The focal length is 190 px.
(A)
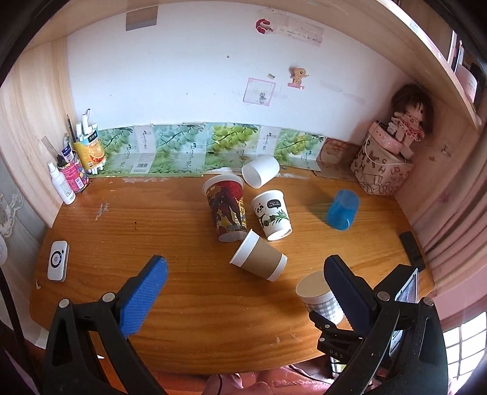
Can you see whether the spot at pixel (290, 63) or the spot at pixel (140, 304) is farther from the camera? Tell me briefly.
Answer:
The spot at pixel (290, 63).
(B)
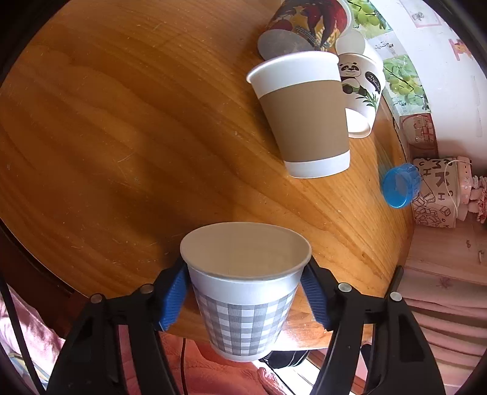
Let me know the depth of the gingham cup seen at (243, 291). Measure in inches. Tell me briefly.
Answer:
Roughly 3.0 inches from the viewpoint.
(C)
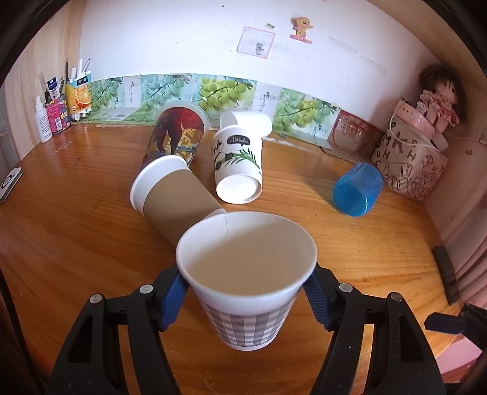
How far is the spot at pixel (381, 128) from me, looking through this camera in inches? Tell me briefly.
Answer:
I'd estimate 15.3 inches.
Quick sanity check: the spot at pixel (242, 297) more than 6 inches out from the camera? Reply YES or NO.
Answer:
NO.
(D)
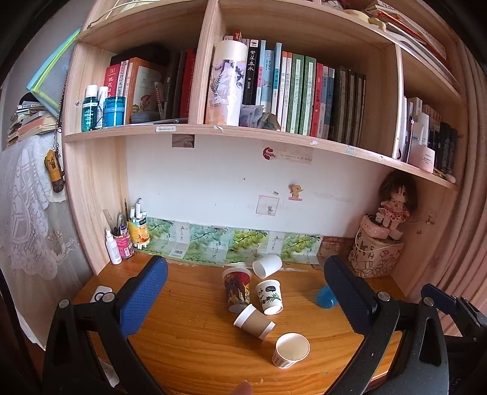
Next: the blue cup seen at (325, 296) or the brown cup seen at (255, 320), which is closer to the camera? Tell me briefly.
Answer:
The brown cup sits closer.
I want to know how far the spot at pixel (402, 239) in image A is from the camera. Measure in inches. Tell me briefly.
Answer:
About 16.9 inches.
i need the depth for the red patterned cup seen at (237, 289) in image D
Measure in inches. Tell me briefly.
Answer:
It's roughly 17.9 inches from the lens.
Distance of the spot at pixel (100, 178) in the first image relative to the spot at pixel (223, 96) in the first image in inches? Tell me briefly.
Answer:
Straight line: 16.2 inches.
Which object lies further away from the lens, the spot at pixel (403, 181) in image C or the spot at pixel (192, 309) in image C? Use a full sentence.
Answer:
The spot at pixel (403, 181) in image C is the more distant one.
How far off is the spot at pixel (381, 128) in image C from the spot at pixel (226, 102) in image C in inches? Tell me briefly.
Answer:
It's about 16.9 inches.
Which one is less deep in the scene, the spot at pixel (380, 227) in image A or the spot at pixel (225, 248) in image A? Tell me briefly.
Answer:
The spot at pixel (225, 248) in image A sits closer.
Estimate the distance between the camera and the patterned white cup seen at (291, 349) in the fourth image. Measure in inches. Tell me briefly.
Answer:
Estimated at 12.2 inches.
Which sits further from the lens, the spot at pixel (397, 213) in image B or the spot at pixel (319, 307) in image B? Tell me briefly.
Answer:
Farther: the spot at pixel (397, 213) in image B
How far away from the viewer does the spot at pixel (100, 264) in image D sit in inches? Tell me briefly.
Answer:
Its depth is about 19.0 inches.
